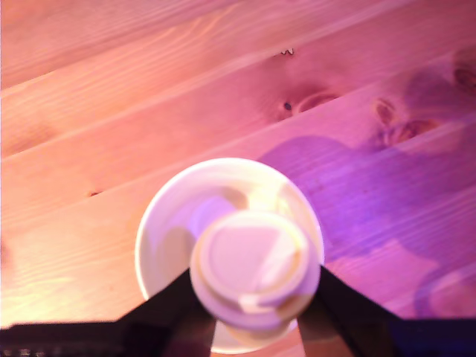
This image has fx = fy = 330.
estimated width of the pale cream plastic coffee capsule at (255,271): 3.2 cm
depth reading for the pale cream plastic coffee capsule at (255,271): 8.2 cm
